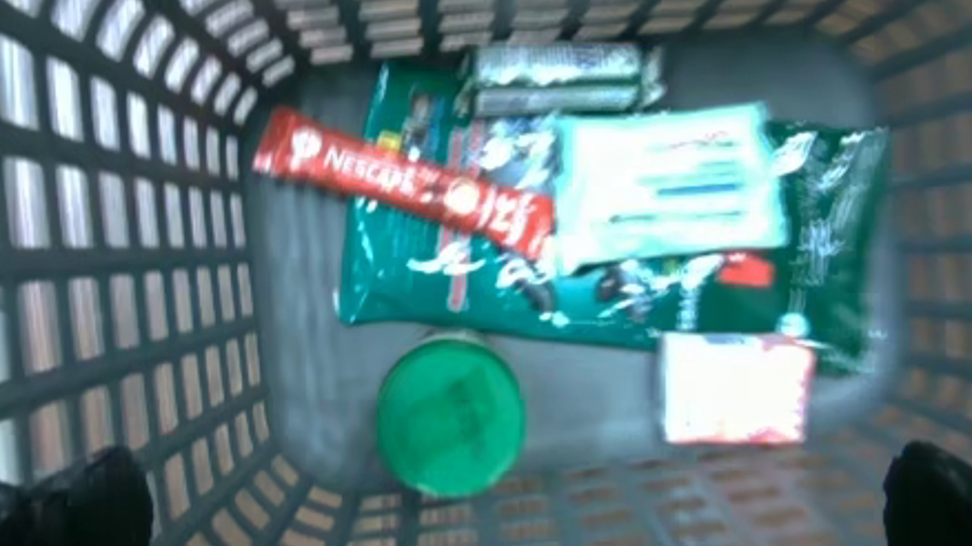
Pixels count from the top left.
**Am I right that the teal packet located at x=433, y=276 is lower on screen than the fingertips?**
No.

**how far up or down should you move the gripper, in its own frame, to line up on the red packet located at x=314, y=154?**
The TCP, moving up or down in the gripper's frame to center on the red packet located at x=314, y=154, needs to go 0.054 meters down.

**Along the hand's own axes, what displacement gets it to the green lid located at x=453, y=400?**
The TCP reaches the green lid located at x=453, y=400 after a tool-frame translation of 0.029 meters to the left, 0.130 meters down and 0.176 meters forward.

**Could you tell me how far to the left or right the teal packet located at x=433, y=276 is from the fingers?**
To line the gripper up with the teal packet located at x=433, y=276, it needs to move 0.045 meters to the left.

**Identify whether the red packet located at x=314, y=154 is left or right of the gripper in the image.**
In the photo, the red packet located at x=314, y=154 is found to the left of the gripper.

